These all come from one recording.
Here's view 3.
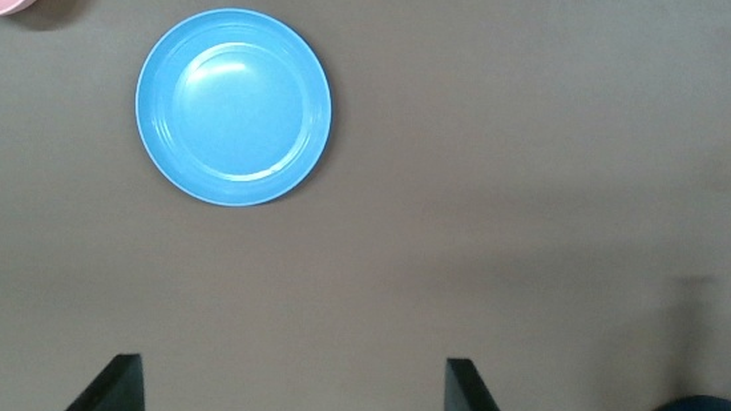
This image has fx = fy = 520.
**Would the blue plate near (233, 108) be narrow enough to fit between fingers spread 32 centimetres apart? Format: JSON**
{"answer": true}

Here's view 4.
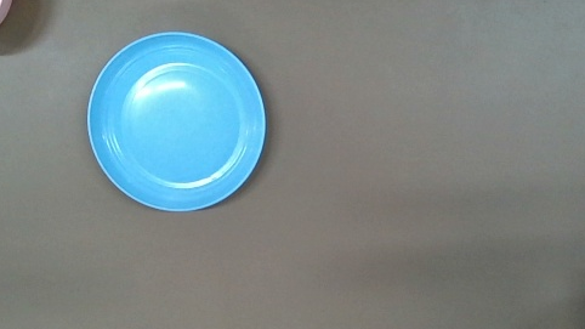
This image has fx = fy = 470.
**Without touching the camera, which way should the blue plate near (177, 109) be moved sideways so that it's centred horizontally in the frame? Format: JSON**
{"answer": "right"}

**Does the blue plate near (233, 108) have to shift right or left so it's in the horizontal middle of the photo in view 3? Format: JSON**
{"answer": "right"}

